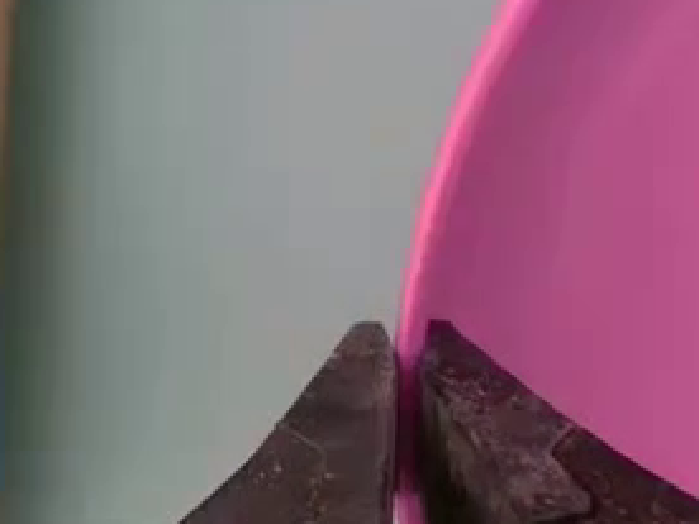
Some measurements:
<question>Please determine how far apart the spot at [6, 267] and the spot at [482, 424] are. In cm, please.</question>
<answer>26.5 cm</answer>
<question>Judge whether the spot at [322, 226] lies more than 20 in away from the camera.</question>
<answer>no</answer>
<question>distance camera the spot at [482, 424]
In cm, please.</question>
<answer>7.7 cm</answer>
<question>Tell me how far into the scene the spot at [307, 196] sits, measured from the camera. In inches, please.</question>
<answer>10.2 in</answer>
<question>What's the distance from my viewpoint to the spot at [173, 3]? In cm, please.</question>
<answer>27.5 cm</answer>
